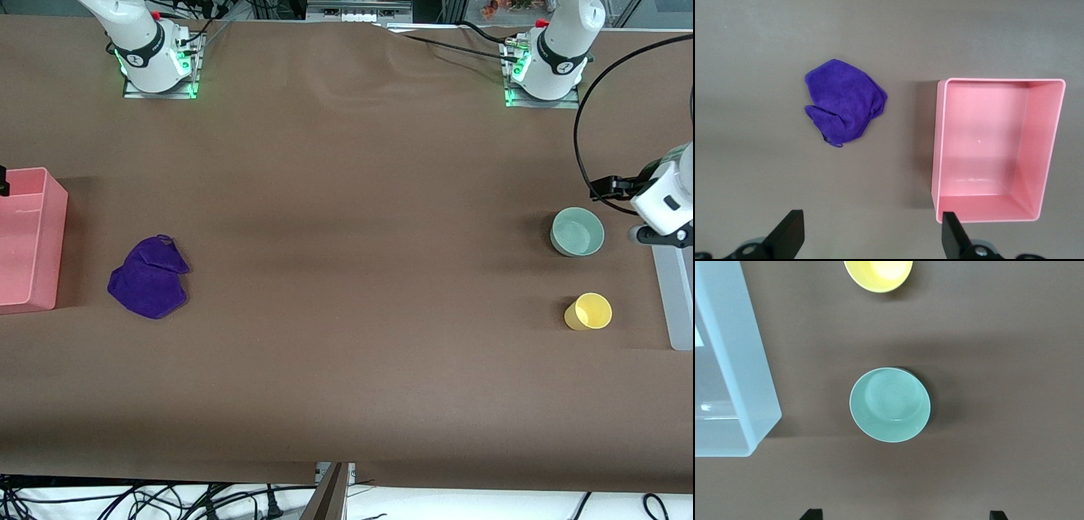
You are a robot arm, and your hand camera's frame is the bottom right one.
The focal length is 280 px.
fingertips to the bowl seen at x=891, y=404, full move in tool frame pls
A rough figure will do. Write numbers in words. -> left forty-eight millimetres; up forty-two millimetres; forward three hundred thirteen millimetres
